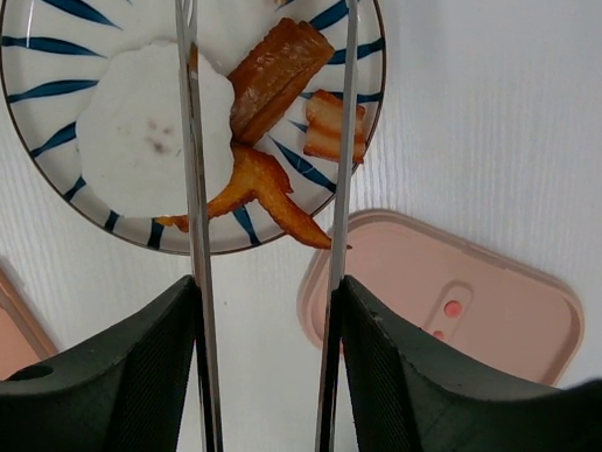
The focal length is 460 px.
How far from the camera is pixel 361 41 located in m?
0.248

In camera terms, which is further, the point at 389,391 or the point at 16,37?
the point at 16,37

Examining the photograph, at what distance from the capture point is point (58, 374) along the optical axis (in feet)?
0.224

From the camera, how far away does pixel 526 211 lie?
11.52 inches

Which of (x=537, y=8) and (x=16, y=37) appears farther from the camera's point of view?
(x=537, y=8)

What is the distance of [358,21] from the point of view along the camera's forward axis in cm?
24.6

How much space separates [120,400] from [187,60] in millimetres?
207

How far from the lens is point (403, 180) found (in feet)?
0.917

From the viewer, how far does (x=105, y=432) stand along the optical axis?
62 mm

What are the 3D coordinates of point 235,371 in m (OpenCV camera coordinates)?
(-0.044, 0.097, 0.305)

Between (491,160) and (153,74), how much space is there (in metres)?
0.203

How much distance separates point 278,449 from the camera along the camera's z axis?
325 millimetres

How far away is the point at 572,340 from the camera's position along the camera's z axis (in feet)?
1.031

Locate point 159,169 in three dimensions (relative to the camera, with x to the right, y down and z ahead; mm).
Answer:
(-75, -29, 237)

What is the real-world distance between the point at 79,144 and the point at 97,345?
0.624 feet

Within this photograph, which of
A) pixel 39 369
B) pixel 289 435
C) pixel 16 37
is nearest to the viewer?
pixel 39 369

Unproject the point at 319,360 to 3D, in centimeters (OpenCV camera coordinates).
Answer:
(1.2, 9.0, 30.9)

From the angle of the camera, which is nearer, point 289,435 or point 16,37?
point 16,37

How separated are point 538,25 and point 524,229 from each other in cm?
12.1

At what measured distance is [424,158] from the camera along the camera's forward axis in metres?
0.277

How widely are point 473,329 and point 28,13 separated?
0.325 m

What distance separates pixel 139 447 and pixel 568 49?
299mm

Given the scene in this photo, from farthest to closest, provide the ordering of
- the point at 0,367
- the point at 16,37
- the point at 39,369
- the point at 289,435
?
the point at 289,435
the point at 0,367
the point at 16,37
the point at 39,369
